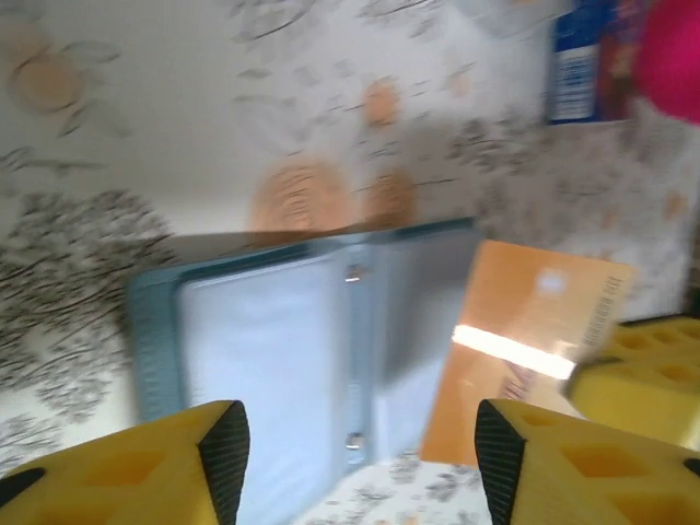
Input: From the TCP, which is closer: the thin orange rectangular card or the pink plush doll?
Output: The thin orange rectangular card
